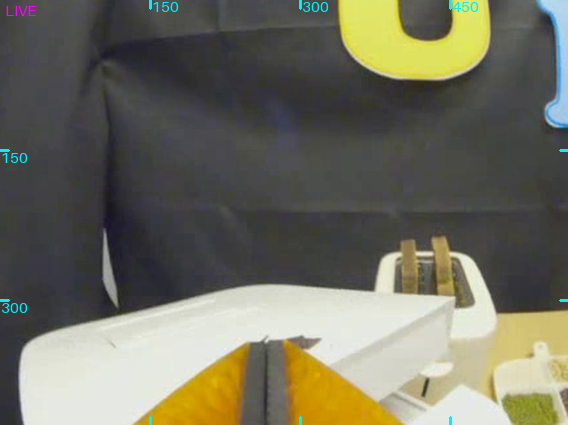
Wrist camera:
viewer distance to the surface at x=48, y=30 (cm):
74.9
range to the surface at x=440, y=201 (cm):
77.1
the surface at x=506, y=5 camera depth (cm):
64.6
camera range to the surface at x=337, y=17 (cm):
73.6
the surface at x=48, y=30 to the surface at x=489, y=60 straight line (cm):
94.6
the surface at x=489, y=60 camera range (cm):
68.6
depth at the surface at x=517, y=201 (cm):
73.1
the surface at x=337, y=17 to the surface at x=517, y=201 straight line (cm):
54.6
